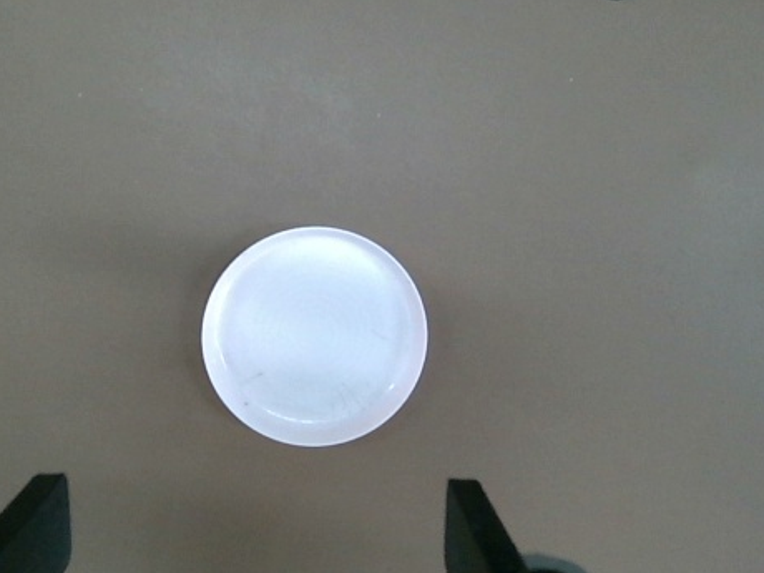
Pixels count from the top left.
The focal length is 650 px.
1. How far apart are the jaw tips and the white plate located at (314, 324), in cm? Roughly is fine.
~38 cm
